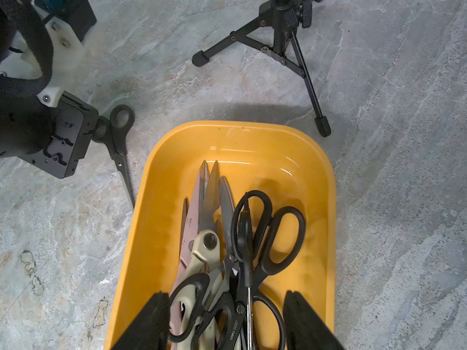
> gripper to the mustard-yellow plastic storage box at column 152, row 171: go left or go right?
Left for the mustard-yellow plastic storage box at column 152, row 171.
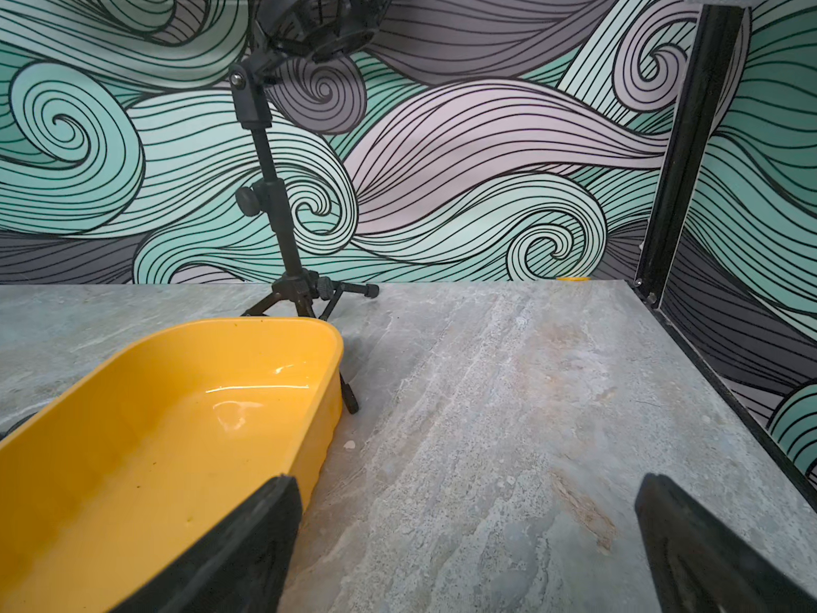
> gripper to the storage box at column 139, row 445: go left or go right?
Left for the storage box at column 139, row 445.
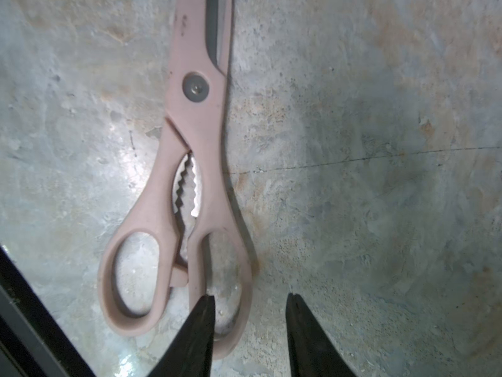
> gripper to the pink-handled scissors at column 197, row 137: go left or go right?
Left for the pink-handled scissors at column 197, row 137.
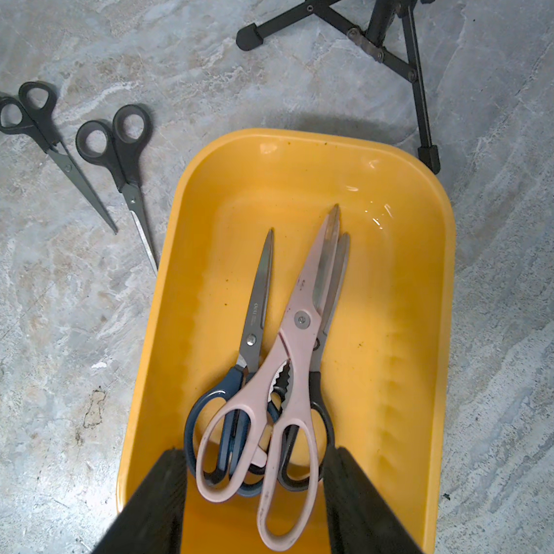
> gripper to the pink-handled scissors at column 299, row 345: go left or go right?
Right for the pink-handled scissors at column 299, row 345.
